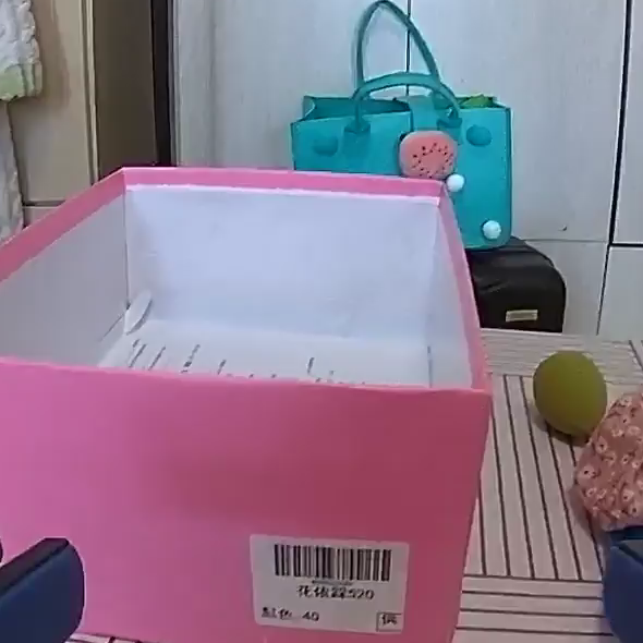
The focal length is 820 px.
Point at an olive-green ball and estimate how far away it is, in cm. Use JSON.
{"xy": [570, 391], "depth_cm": 40.1}
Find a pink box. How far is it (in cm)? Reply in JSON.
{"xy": [225, 381], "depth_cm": 22.5}
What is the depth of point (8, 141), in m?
1.211
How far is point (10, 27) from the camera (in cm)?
104.4
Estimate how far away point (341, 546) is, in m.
0.245
